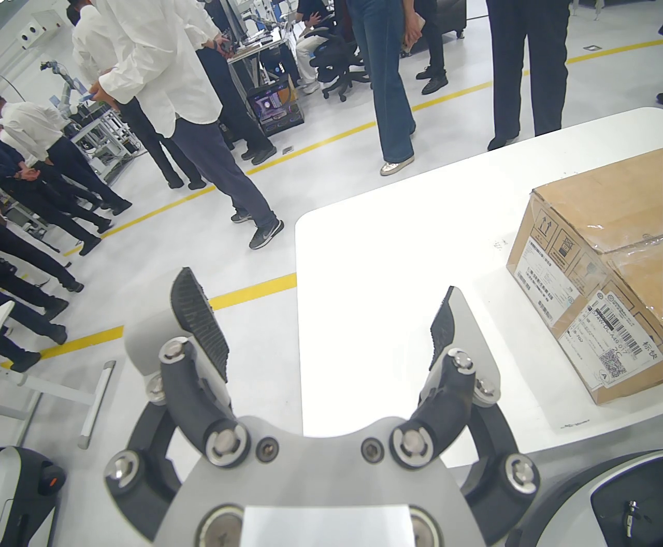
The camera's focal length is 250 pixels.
- Tell me the distance from the camera to the surface at (471, 71).
A) 11.5 feet
B) 3.4 feet
C) 21.4 feet
D) 6.2 feet
- D
- If you measured from the camera, how much farther would the surface at (351, 152) be than the surface at (248, 323)?
A) 0.5 feet
B) 0.8 feet
C) 1.2 feet
D) 1.8 feet
- D
- From the camera's point of view, is the surface at (179, 254) or the surface at (328, 104) farther away?
A) the surface at (328, 104)
B) the surface at (179, 254)
- A
- Is the surface at (353, 135) located more distant from the camera compared to the surface at (410, 67)?
A) No
B) Yes
- A
- Distance from the surface at (248, 323) to the surface at (471, 71)?
A) 8.4 feet
B) 4.9 feet
- A
